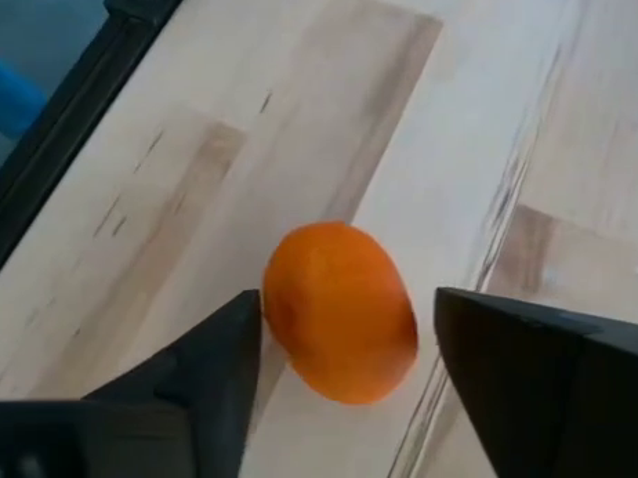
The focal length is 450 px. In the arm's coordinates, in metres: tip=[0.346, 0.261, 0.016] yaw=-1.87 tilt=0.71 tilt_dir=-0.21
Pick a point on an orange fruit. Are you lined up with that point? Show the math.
Orange fruit: pixel (341, 312)
Spot straight below the gripper: (353, 306)
Offset right in the image ≈ -0.003 m
Offset up in the image ≈ -0.003 m
Image right, in the arm's axes = (cos(yaw), sin(yaw)) = (cos(-1.87), sin(-1.87)) = (-0.295, -0.956)
Image up, in the arm's axes = (-sin(yaw), cos(yaw)) = (0.956, -0.295)
Move = offset right · image right + offset up · image up = -0.003 · (-0.295, -0.956) + (-0.003) · (0.956, -0.295) = (-0.002, 0.004) m
New position = tip + move = (0.346, 0.261) + (-0.002, 0.004) = (0.344, 0.265) m
Distance to move = √((-0.002)² + 0.004²) = 0.004 m
Lined up (within 0.02 m)? 0.004 < 0.02, so yes
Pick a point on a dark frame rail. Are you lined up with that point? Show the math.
Dark frame rail: pixel (26, 188)
Spot straight below the gripper: (353, 306)
Offset right in the image ≈ -0.105 m
Offset up in the image ≈ 0.043 m
Image right, in the arm's axes = (cos(yaw), sin(yaw)) = (cos(-1.87), sin(-1.87)) = (-0.295, -0.956)
Image up, in the arm's axes = (-sin(yaw), cos(yaw)) = (0.956, -0.295)
Move = offset right · image right + offset up · image up = -0.105 · (-0.295, -0.956) + 0.043 · (0.956, -0.295) = (0.072, 0.088) m
New position = tip + move = (0.346, 0.261) + (0.072, 0.088) = (0.418, 0.349) m
Distance to move = √(0.072² + 0.088²) = 0.114 m
Lined up (within 0.02 m)? 0.114 ≥ 0.02, so no
